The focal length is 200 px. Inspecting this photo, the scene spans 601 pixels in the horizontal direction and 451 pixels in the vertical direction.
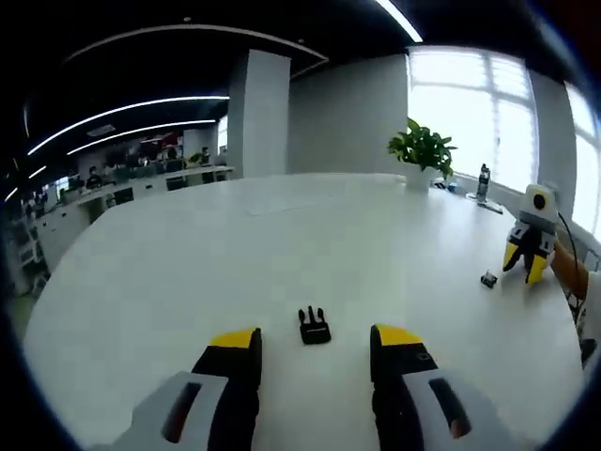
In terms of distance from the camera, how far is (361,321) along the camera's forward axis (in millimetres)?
140

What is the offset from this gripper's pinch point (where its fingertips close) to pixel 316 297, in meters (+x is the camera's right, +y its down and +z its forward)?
(0.009, 0.002, 0.042)

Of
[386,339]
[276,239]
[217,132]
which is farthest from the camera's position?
[217,132]

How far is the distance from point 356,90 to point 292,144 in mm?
1684

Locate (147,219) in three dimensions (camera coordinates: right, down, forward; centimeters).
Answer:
(-37.5, -3.9, 35.0)

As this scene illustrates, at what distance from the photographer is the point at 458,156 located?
1.709 meters

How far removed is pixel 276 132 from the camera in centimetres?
264.3

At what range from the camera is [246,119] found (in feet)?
7.346

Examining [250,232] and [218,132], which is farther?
[218,132]

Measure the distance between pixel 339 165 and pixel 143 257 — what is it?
3.066 meters

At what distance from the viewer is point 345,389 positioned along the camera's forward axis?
3.46 inches

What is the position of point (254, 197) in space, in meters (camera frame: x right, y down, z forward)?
(-0.143, -0.101, 0.507)

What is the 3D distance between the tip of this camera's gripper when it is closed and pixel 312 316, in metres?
0.014

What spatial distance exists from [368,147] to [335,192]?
233.1cm

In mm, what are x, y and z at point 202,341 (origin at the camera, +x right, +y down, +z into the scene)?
(-75, 74, 112)

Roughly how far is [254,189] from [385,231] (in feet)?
1.519

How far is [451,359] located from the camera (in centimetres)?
9.4

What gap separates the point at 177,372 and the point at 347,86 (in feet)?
11.146

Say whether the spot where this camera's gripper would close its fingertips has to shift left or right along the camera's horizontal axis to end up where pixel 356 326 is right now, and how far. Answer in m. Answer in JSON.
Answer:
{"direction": "right", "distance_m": 0.038}

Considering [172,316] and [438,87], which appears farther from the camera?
[438,87]

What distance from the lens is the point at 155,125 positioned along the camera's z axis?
3304 millimetres

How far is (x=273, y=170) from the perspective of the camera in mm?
2856

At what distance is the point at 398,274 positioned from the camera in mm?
198

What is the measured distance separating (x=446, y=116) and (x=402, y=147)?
1.680 metres

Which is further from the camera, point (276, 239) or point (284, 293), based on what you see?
point (276, 239)

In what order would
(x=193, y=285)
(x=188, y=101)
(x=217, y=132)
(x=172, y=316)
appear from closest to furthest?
(x=172, y=316) → (x=193, y=285) → (x=188, y=101) → (x=217, y=132)

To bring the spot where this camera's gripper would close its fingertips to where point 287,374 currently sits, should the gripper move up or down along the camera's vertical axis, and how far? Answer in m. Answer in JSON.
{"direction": "down", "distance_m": 0.032}
